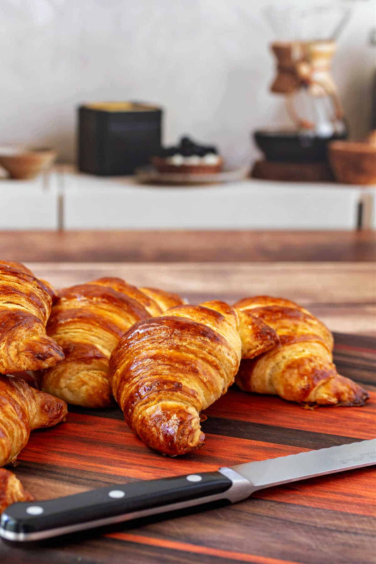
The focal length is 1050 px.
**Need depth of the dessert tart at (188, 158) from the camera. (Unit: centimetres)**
about 152.8 centimetres

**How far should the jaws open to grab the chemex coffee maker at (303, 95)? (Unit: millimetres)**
about 105 millimetres

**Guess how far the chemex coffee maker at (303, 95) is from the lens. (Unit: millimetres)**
about 1624 millimetres

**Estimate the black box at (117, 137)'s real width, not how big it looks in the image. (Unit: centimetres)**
about 13.3 centimetres

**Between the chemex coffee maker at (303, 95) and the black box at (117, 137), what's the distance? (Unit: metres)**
about 0.295 metres

